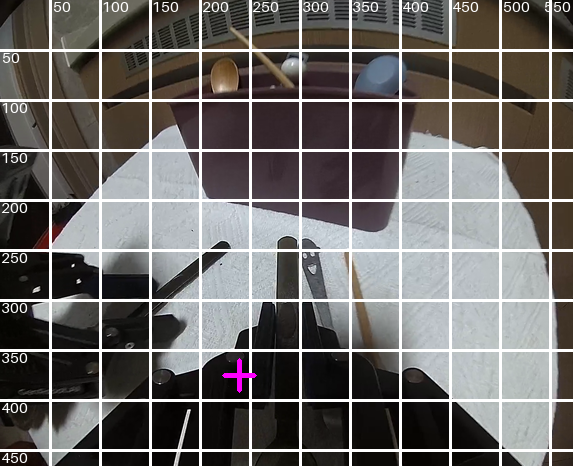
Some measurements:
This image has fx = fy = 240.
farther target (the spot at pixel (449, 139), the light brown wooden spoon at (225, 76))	The spot at pixel (449, 139).
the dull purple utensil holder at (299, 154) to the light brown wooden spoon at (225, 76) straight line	127 millimetres.
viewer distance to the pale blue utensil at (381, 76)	141 millimetres.
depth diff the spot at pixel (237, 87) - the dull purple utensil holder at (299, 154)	42 millimetres.
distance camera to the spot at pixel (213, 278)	168 millimetres.
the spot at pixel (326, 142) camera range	140 millimetres.
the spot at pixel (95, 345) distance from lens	80 millimetres.
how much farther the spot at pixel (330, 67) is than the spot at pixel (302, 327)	182 millimetres.
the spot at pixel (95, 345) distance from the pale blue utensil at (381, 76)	244 millimetres.
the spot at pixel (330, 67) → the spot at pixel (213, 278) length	311 millimetres.
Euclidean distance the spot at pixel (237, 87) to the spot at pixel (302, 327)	210 millimetres.
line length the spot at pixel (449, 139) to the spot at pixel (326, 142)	268 millimetres.
